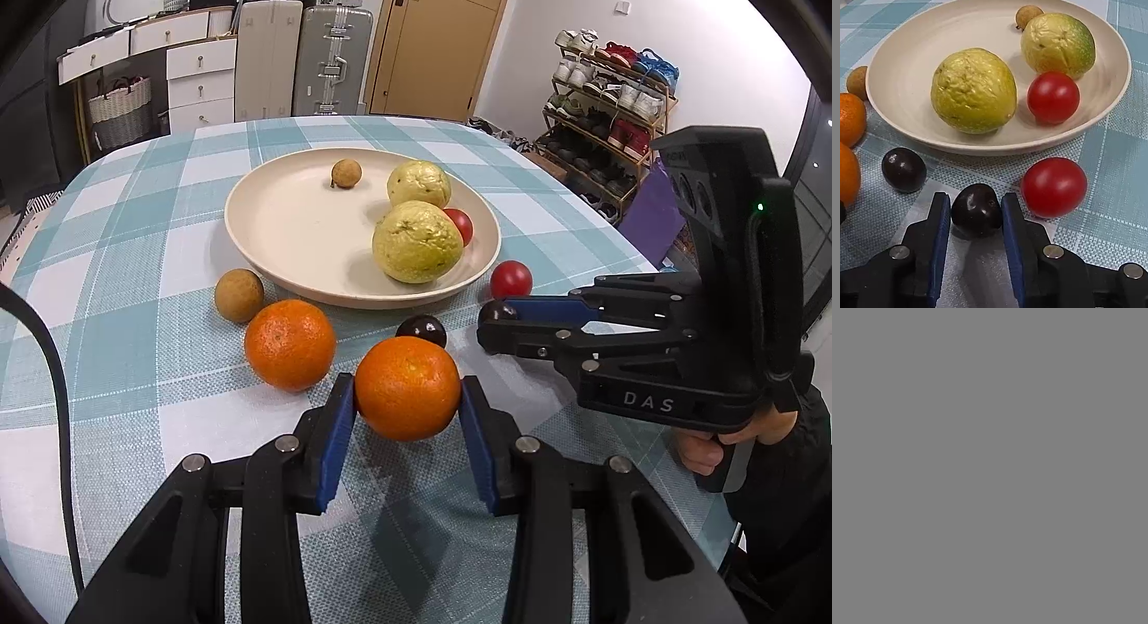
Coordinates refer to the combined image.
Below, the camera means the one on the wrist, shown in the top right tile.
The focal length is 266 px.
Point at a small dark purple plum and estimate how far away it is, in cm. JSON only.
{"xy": [976, 216], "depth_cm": 12.0}
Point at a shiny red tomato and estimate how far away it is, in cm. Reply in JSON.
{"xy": [1053, 186], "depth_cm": 12.1}
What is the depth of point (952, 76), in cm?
14.5
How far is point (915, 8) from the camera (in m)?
0.345
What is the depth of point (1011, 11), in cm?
26.7
